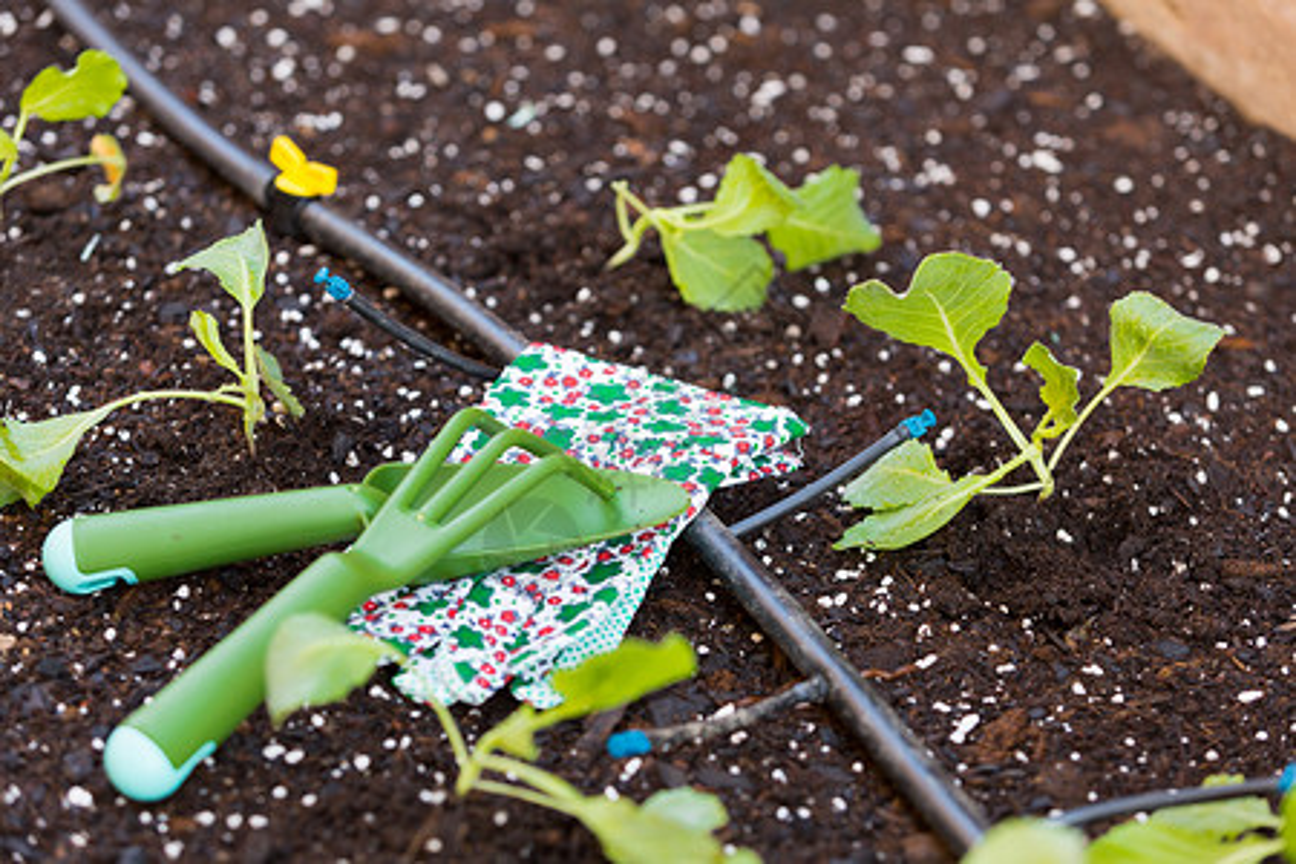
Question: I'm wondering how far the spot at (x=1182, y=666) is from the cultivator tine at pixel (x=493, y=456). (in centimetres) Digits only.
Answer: 31

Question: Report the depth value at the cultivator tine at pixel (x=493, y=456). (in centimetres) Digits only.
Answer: 99

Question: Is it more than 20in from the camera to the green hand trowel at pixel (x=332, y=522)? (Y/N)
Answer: Y.

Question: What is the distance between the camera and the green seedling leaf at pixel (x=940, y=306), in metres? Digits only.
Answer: 1.05

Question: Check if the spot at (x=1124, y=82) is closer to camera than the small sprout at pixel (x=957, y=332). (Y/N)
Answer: N.

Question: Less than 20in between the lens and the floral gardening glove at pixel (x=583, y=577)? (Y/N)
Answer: N.

